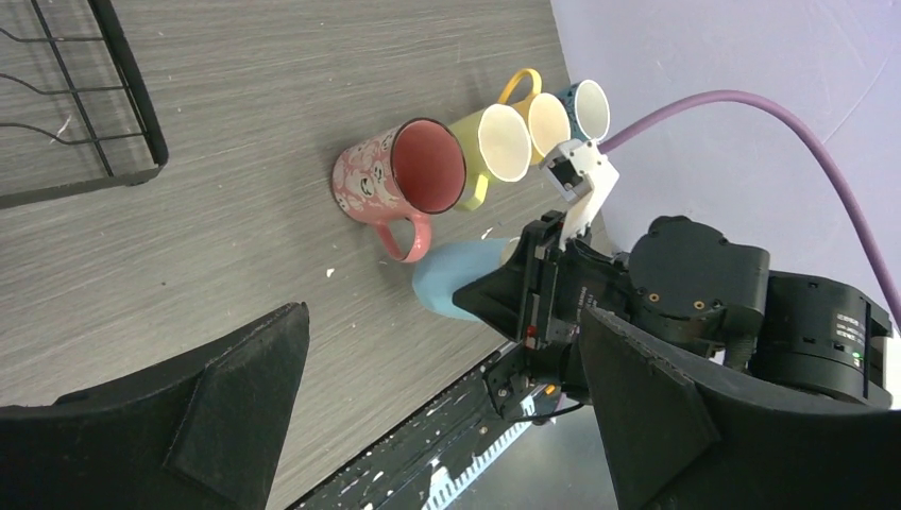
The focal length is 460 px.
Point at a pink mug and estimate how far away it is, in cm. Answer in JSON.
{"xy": [418, 185], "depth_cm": 48.0}
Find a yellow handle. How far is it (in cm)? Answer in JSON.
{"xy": [468, 206], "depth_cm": 48.1}
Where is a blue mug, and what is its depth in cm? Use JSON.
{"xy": [583, 98], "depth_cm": 60.4}
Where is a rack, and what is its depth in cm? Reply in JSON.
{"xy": [104, 153], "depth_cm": 35.5}
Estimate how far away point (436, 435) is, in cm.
55.6
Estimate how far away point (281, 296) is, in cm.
44.1
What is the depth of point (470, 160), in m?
0.477
